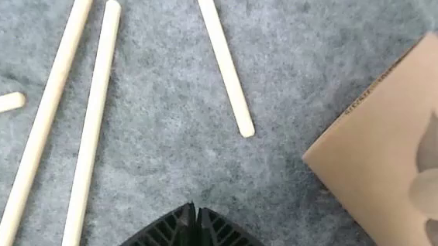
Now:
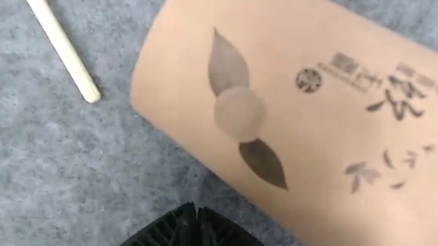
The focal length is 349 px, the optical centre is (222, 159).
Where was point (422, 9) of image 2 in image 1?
out of view
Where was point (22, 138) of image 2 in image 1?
[180, 158]
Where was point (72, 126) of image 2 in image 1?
[224, 156]
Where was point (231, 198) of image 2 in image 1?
out of view
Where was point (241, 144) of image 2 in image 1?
[430, 220]
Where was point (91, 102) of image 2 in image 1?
[245, 137]
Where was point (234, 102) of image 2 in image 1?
[437, 181]
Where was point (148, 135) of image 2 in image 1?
[289, 177]
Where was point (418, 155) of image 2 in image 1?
out of view
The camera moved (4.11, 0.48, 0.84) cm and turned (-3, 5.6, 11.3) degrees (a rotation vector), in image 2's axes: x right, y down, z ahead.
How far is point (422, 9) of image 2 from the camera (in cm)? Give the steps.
Match in image 1: out of view, so can't triangulate
Estimated depth ≈ 14.9 cm
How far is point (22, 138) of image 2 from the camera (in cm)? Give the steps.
Match in image 1: (180, 158)
Lens distortion: small
Without the rotation = (180, 158) rotated by (3, -5.6, -11.3) degrees = (144, 151)
Disparity in x = 144 - 22 = 122 px
Pixels from centre = 144 - 222 = -78 px
Depth = (focal length · move right - pixels from centre · move ahead) / disparity = (349 · 4.11 - (-78) · 0.84) / 122 = (1434.39 - (-65.52)) / 122 = 1499.91 / 122 = 12.3 cm
